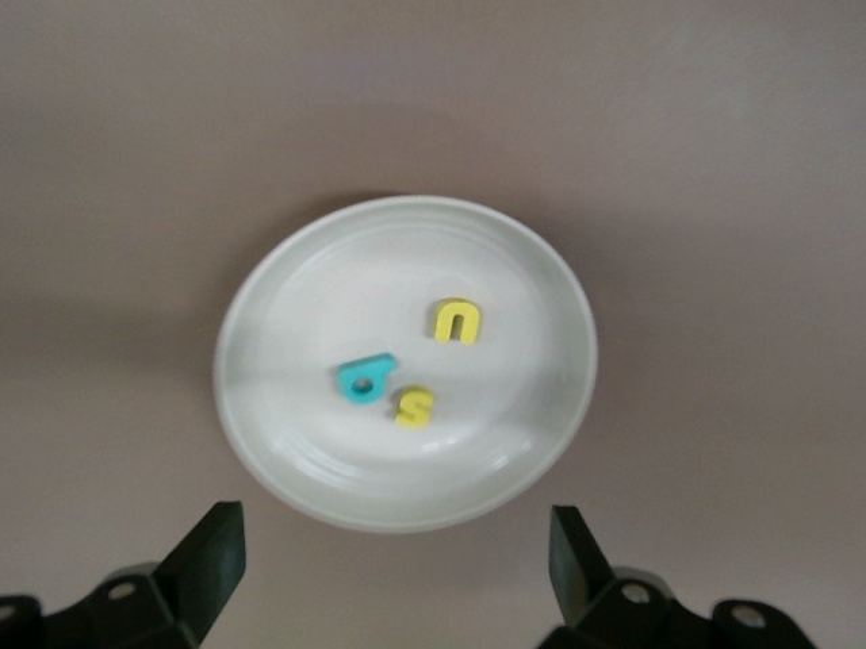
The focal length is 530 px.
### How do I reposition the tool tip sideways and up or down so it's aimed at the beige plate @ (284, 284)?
6.3 cm to the left and 6.9 cm up

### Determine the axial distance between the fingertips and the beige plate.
10.3 cm

